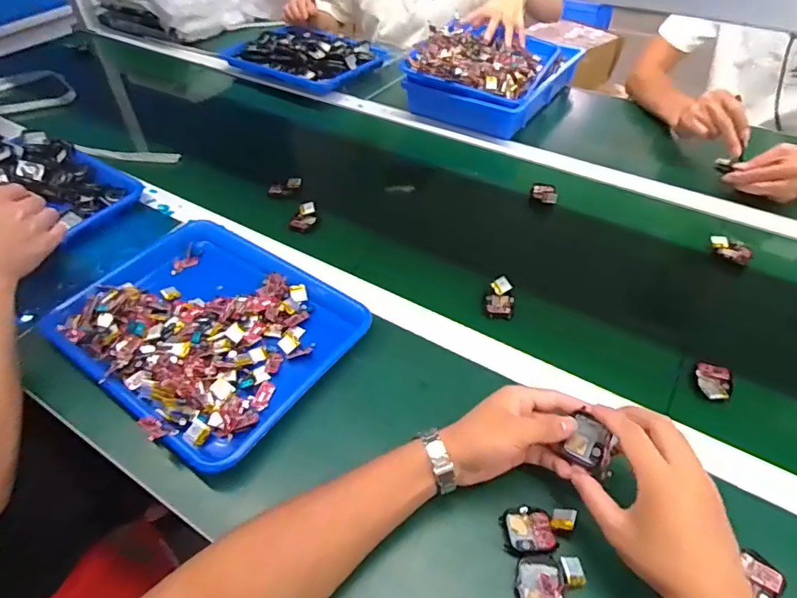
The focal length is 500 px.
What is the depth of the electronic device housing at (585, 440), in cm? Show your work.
Endpoints: (560, 444), (606, 467)
True span ≈ 4.4 cm
Apparent span = √((606 − 560)² + (467 − 444)²) = 51 px
Distance from the camera = focal length × true span / apparent span = 500 × 4.4 / 51 = 43.1 cm
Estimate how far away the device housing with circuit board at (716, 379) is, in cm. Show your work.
Endpoints: (713, 364), (713, 401)
True span ≈ 4.1 cm
Apparent span = 401 − 364 = 37 px
Distance from the camera = focal length × true span / apparent span = 500 × 4.1 / 37 = 55.4 cm
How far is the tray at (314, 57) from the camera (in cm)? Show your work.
Endpoints: (221, 55), (388, 57)
True span ≈ 38.0 cm
Apparent span = √((388 − 221)² + (57 − 55)²) = 167 px
Distance from the camera = focal length × true span / apparent span = 500 × 38.0 / 167 = 113.8 cm
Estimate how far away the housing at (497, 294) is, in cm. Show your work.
Endpoints: (502, 275), (502, 318)
True span ≈ 5.5 cm
Apparent span = 318 − 275 = 43 px
Distance from the camera = focal length × true span / apparent span = 500 × 5.5 / 43 = 64.0 cm
